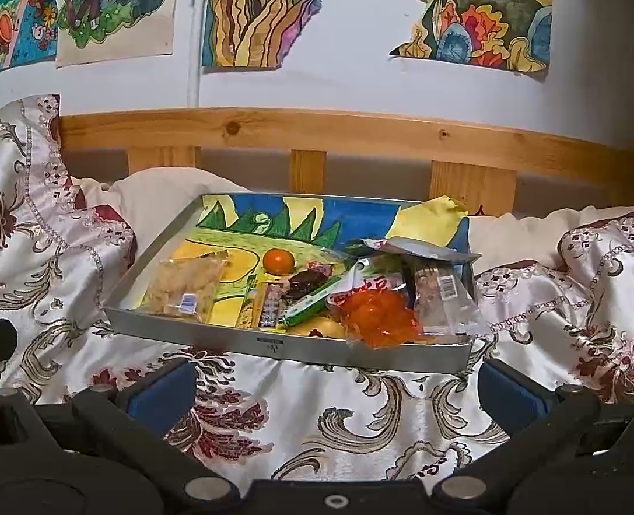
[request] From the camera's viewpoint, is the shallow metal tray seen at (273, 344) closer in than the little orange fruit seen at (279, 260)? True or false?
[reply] true
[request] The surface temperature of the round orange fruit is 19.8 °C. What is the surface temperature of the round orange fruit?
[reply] The surface temperature of the round orange fruit is 19.8 °C.
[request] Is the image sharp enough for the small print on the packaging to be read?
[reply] No, the image is too soft for the small print to be legible.
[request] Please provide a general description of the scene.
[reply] A shallow grey tray holding assorted packaged items and a round orange fruit rests on shiny, floral-patterned fabric. Behind it are a wooden rail and a pale wall displaying colourful artwork. Dark gripper parts are visible along the lower edge of the view.
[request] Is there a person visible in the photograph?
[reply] No, there is not.
